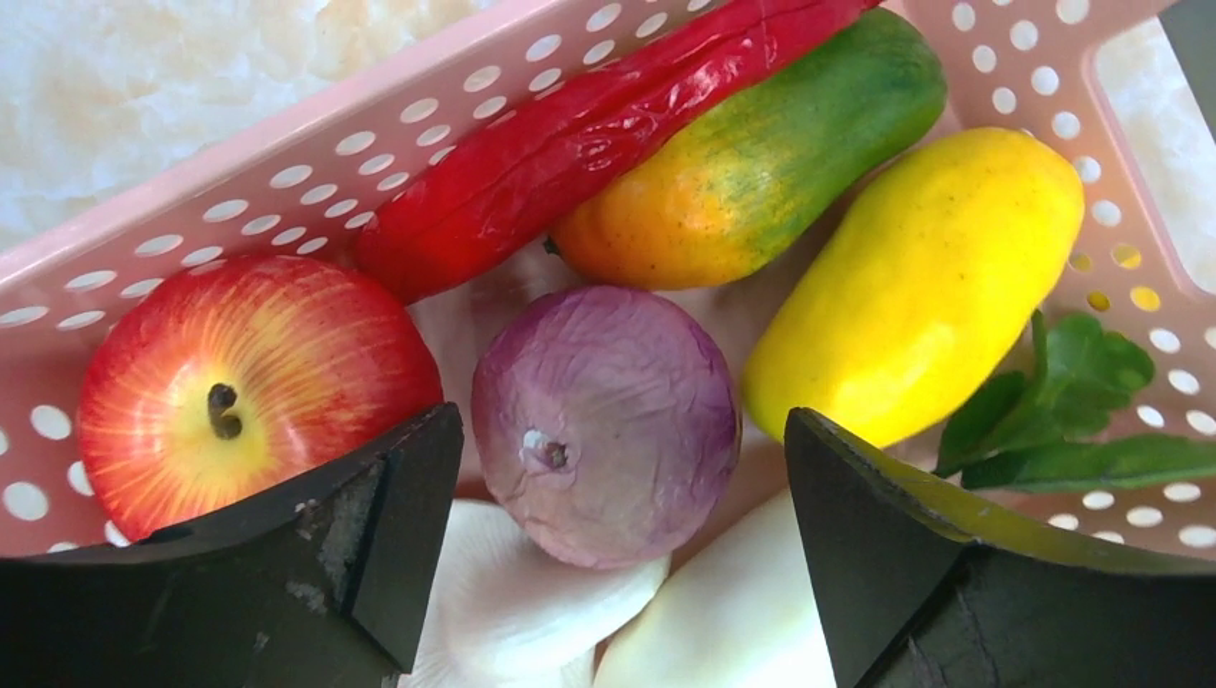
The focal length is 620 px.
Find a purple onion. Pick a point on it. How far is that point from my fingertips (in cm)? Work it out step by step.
Where the fingertips would meet: at (618, 424), depth ≈ 14.9 cm
Purple onion: at (605, 409), depth ≈ 14.4 cm
Ahead = object depth - fingertip depth = 14.4 - 14.9 = -0.5 cm
Right of the fingertips ≈ -0.3 cm
Down from the fingertips ≈ -0.4 cm
Straight-line distance = √(ahead² + right² + down²) = √((-0.5)² + (-0.3)² + (-0.4)²) = 0.7 cm
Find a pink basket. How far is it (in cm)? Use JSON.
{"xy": [280, 192], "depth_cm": 13.0}
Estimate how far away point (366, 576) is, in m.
0.096
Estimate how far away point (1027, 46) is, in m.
0.182
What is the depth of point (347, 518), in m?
0.090
